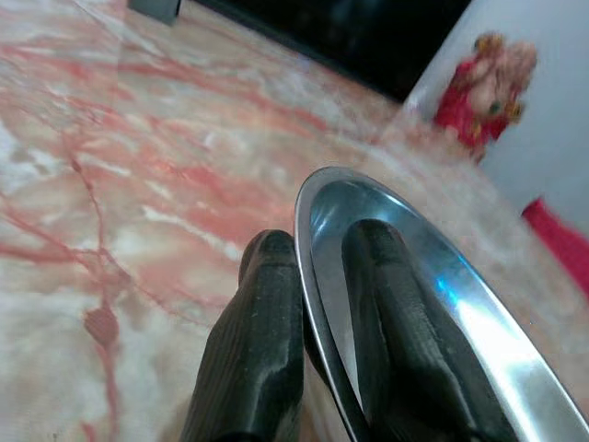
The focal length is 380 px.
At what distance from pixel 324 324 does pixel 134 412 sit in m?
0.125

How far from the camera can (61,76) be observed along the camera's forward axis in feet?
1.062

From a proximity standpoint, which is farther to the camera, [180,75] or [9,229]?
[180,75]

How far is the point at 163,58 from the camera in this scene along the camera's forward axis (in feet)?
1.488

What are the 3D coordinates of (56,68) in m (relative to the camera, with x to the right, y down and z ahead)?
(-0.215, -0.135, 0.330)

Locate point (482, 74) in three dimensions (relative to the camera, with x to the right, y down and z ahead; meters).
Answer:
(0.639, -0.500, 1.274)

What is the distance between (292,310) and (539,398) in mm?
186

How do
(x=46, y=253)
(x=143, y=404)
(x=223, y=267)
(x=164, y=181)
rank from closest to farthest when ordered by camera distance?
(x=143, y=404)
(x=46, y=253)
(x=223, y=267)
(x=164, y=181)

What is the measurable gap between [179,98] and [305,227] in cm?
33.8

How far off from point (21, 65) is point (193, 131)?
0.146m

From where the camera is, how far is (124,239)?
8.80 inches

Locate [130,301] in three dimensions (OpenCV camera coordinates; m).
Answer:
(-0.088, 0.043, 0.195)

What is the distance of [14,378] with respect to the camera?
0.486 ft

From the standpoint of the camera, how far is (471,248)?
0.449m

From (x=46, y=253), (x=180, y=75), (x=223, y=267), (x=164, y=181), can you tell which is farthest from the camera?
(x=180, y=75)

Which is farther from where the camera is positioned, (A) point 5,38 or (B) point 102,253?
(A) point 5,38

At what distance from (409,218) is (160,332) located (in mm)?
145

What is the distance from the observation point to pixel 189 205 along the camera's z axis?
27.2 centimetres

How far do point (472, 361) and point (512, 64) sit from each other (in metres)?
1.489

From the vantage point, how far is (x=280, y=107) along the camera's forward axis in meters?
0.510

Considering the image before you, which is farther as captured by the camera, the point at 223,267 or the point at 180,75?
the point at 180,75

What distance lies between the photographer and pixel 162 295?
0.206m

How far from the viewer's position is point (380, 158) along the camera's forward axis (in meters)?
0.539
